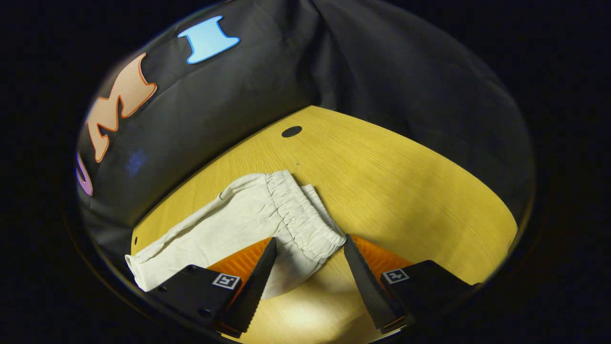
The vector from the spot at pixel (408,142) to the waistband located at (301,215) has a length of 22.4 centimetres.
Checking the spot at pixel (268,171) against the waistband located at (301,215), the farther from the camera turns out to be the spot at pixel (268,171).
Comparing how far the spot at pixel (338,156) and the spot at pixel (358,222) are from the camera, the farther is the spot at pixel (338,156).
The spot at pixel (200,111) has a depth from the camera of 32.9 centimetres.
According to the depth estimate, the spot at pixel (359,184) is 19.4 centimetres from the camera.
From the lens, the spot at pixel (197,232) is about 19.6 centimetres away.
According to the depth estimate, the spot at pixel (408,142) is 21.8 centimetres from the camera.
